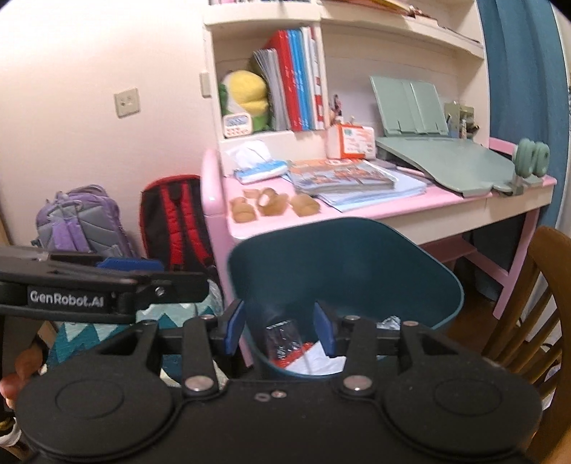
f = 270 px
Which is closer to the camera if you compare the spot at pixel (139,125) and the dark teal trash bin at (343,257)?
The dark teal trash bin at (343,257)
Where in the image do you see the pink desk, and how far from the camera (in cm)?
(394,210), 40.5 centimeters
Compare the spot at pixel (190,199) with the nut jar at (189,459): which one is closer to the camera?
Not in frame
